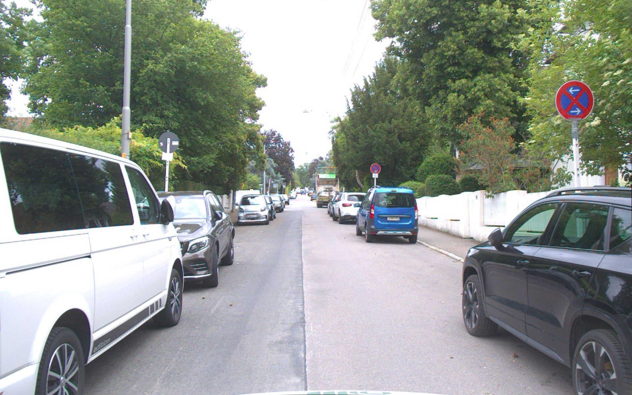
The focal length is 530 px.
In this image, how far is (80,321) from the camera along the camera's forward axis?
12.5 feet

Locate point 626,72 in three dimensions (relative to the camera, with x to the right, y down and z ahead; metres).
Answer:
(4.29, -1.62, 7.45)

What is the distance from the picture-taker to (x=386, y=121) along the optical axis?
4195 centimetres

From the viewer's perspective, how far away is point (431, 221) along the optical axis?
24293 mm

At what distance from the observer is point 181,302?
21.9ft

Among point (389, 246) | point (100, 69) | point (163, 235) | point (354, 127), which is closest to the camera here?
point (163, 235)

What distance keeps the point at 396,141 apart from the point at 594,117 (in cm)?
3213

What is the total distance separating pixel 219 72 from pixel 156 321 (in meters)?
16.5

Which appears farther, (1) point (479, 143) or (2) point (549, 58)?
(1) point (479, 143)

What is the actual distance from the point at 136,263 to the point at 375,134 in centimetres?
3714

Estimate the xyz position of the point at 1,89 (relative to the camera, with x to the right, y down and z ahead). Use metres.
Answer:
(-13.62, -4.28, 22.66)

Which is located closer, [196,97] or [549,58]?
[549,58]

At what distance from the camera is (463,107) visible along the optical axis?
2453 centimetres

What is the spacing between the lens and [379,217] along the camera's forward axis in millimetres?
17339

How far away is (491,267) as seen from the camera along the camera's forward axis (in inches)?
220

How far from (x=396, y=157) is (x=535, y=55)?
105 ft

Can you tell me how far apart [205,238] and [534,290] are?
5721mm

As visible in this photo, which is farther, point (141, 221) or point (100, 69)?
point (100, 69)

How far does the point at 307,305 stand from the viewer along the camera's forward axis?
7.37 metres

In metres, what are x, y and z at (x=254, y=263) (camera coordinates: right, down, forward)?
(-1.53, 1.52, 12.27)

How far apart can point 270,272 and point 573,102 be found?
6204 millimetres

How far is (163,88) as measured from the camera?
21.6 meters

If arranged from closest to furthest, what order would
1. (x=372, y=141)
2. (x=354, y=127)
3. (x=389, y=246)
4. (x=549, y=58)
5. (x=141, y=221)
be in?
(x=141, y=221), (x=549, y=58), (x=389, y=246), (x=372, y=141), (x=354, y=127)
